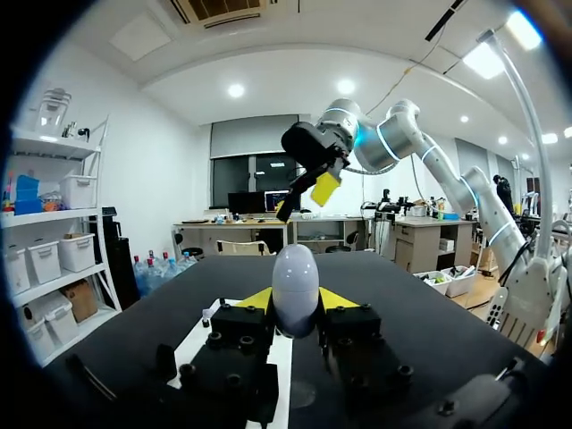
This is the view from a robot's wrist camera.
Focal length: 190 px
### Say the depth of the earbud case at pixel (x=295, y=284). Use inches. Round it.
Approximately 4 inches.

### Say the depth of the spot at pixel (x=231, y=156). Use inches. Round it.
Approximately 115 inches.

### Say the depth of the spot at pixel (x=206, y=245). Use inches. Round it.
Approximately 107 inches.

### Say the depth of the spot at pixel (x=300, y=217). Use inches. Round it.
Approximately 96 inches.

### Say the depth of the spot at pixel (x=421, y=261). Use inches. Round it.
Approximately 59 inches.

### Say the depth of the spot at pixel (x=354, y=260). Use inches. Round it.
Approximately 24 inches.

